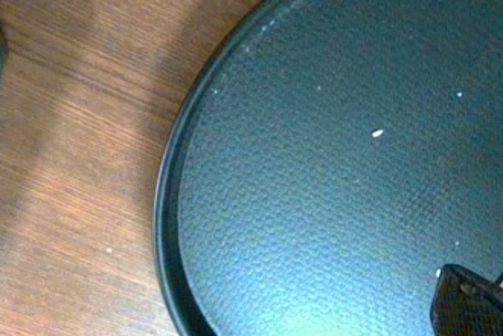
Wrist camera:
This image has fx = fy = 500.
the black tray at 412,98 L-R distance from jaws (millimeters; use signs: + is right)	137
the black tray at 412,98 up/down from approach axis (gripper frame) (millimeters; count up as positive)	-55
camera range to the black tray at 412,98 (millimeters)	316
